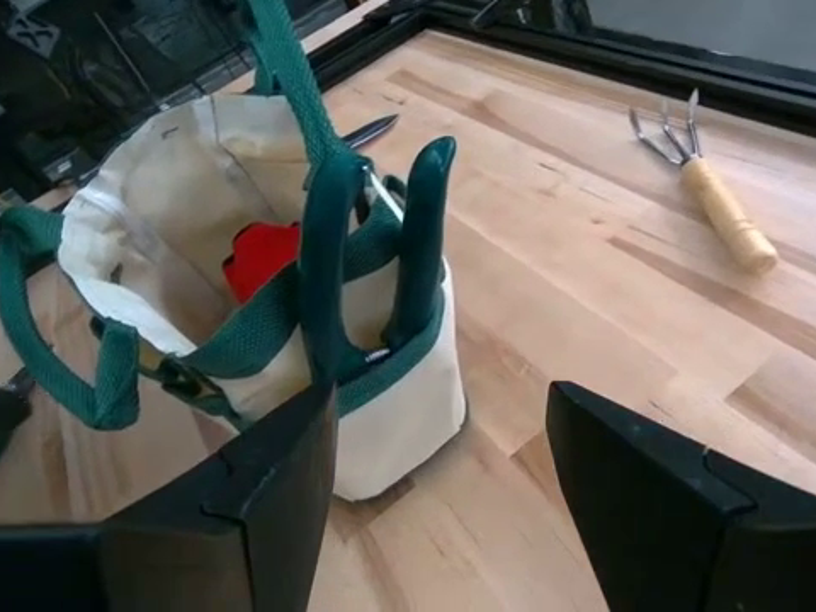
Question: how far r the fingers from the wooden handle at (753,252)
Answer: 237 millimetres

